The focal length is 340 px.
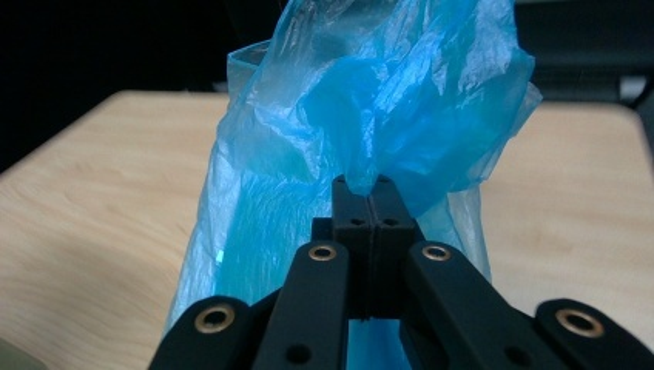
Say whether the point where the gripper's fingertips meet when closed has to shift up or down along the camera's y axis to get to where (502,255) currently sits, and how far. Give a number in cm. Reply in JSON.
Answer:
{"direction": "down", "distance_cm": 4.7}

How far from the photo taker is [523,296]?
9.02 inches

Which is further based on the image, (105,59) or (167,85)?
(167,85)

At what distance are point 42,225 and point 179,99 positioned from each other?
28.3 cm

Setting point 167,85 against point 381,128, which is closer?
point 381,128

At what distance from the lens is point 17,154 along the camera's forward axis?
1.044 metres

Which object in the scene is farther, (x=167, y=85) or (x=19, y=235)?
(x=167, y=85)

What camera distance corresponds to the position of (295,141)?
145mm

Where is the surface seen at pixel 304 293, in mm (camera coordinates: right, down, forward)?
(-4, 20, 60)

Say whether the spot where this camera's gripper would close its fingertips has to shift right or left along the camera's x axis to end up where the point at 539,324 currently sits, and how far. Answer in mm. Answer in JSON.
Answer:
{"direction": "right", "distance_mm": 27}

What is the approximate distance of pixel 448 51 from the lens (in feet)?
0.362

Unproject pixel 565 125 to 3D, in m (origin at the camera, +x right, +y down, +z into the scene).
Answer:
(0.241, -0.060, 0.335)

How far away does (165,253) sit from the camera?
0.331m

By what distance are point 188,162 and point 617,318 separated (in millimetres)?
443

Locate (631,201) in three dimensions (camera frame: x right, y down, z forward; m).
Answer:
(0.240, 0.013, 0.262)

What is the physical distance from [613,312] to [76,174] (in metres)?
0.613

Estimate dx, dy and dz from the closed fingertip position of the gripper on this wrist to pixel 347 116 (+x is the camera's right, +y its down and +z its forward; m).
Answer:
(-0.001, -0.032, 0.011)

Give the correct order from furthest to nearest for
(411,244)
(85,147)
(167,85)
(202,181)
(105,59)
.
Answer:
(167,85) → (105,59) → (85,147) → (202,181) → (411,244)

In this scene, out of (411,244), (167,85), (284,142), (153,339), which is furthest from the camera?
(167,85)

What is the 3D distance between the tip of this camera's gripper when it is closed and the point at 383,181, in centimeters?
1.3

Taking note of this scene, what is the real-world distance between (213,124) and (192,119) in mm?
51

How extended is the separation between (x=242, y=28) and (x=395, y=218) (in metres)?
1.609

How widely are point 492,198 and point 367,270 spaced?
0.251m

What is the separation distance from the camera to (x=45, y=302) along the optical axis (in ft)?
1.050

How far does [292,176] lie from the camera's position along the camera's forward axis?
0.147 meters

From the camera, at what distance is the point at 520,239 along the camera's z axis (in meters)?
0.259

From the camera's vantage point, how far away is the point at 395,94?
0.364 feet
